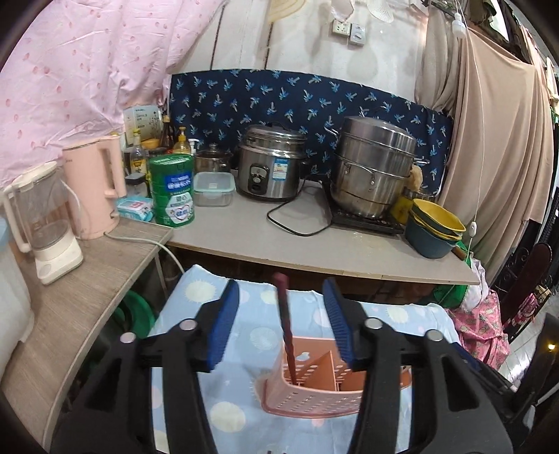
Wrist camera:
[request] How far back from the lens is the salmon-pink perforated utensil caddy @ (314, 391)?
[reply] Looks like 15.7 centimetres.
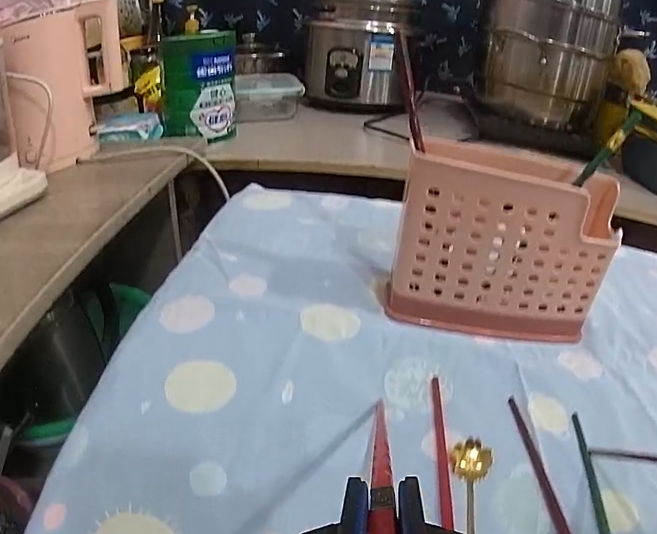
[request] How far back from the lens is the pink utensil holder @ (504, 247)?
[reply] Looks like 36.2 centimetres.
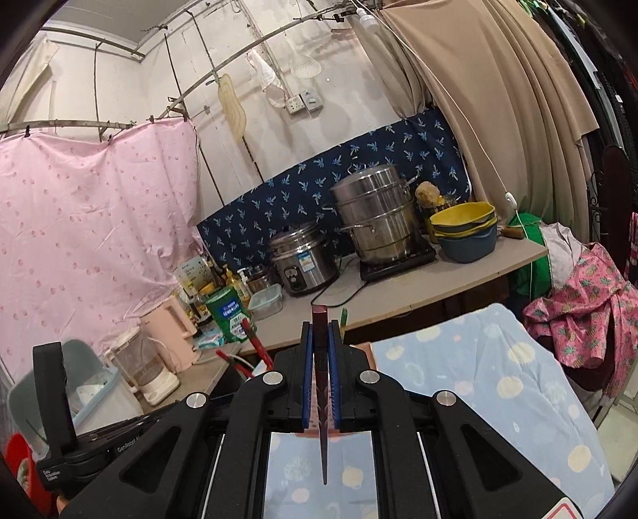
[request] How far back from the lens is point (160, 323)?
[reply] Looks like 68.8 centimetres.
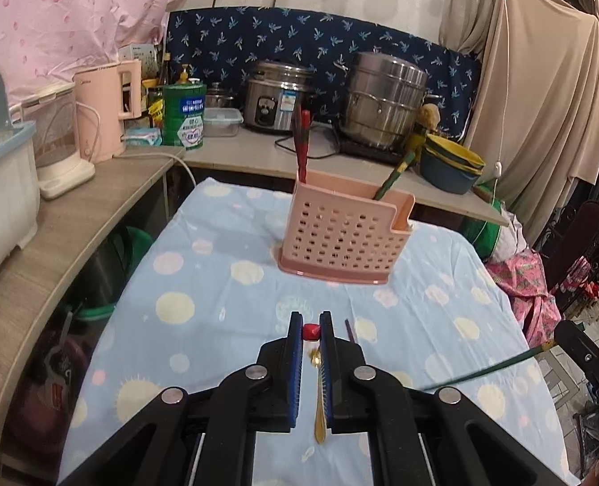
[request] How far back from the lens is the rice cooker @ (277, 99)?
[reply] Looks like 83.0 centimetres.
